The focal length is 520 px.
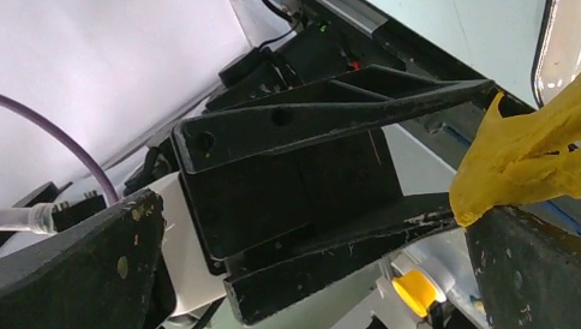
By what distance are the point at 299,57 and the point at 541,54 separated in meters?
0.26

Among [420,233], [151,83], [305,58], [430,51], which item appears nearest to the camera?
[420,233]

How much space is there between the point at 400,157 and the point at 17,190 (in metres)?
0.58

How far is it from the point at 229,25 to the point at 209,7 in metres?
0.06

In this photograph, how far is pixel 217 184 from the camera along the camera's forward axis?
0.22m

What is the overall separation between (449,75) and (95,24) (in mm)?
504

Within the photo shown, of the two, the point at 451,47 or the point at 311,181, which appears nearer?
the point at 311,181

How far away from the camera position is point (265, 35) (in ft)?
2.46

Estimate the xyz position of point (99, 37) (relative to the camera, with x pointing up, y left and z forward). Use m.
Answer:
(0.176, 0.264, 0.716)

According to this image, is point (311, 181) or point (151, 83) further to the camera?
point (151, 83)

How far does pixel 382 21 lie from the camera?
18.08 inches

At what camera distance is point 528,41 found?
29.7cm

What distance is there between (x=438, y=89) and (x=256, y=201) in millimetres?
91

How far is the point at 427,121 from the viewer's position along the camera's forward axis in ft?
1.58

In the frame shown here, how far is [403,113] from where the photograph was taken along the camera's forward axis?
191mm

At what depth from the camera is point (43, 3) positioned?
0.64m

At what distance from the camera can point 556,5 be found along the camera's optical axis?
23.9 centimetres

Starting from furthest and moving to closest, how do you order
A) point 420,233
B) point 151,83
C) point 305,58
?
1. point 151,83
2. point 305,58
3. point 420,233

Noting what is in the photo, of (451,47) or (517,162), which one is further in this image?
(451,47)

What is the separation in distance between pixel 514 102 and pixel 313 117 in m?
0.21

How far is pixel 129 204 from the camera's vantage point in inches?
4.97

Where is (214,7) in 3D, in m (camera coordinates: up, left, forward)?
(0.244, 0.118, 0.794)

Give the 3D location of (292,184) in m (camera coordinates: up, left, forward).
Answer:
(-0.009, -0.001, 0.237)
